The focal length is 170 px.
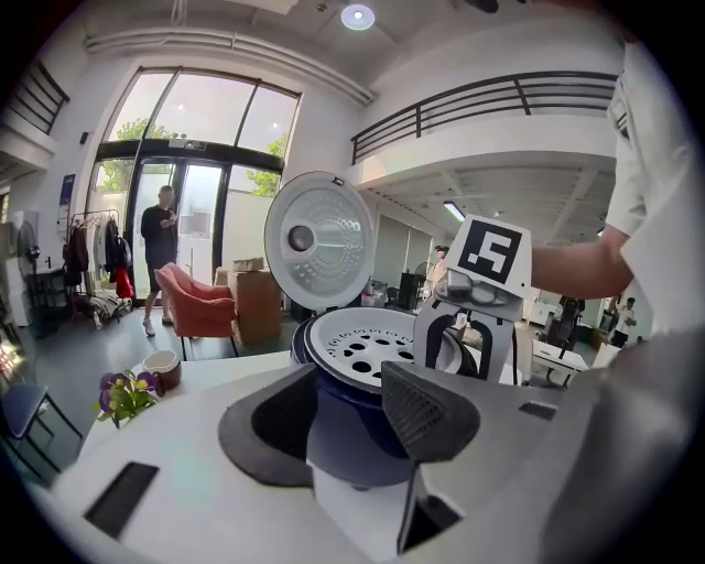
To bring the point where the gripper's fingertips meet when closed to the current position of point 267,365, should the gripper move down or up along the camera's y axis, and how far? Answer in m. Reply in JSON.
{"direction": "down", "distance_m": 0.192}

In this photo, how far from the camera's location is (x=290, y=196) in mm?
244

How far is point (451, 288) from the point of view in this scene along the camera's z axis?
0.531ft

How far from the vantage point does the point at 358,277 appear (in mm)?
390

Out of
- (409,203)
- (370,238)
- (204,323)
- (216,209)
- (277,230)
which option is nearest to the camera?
(277,230)

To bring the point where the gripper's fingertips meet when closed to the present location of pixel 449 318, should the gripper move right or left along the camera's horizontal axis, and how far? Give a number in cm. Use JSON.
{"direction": "right", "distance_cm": 11.4}

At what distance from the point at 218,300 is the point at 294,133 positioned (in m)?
3.077

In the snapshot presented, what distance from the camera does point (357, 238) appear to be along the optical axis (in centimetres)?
37.9

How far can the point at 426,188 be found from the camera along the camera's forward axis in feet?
9.410

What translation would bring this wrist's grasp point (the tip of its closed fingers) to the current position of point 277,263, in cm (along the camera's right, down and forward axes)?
(-11.6, -8.2, 13.4)

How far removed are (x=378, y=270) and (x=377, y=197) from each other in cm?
184.6

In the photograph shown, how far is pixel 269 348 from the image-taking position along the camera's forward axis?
1676mm

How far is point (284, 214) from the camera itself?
245 mm

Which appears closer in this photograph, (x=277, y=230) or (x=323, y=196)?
(x=277, y=230)

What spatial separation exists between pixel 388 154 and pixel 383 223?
6.813 ft

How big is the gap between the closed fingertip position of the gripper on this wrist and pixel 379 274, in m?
4.412

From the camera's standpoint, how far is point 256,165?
232.1 cm

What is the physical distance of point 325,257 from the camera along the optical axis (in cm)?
32.2

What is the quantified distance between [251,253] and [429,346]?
3133mm

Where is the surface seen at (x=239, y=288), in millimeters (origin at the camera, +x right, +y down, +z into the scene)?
(-1096, 57, 1524)

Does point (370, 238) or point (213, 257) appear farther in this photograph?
point (213, 257)

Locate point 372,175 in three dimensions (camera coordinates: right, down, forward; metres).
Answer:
(0.417, -1.753, 2.440)

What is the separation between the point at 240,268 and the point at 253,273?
157 mm

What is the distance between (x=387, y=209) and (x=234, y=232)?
137.93 inches

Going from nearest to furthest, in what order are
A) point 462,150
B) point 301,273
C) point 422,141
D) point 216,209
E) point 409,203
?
point 301,273, point 462,150, point 422,141, point 216,209, point 409,203

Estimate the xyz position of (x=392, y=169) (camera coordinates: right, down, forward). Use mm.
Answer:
(667, -1672, 2130)

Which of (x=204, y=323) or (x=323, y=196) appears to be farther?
(x=204, y=323)
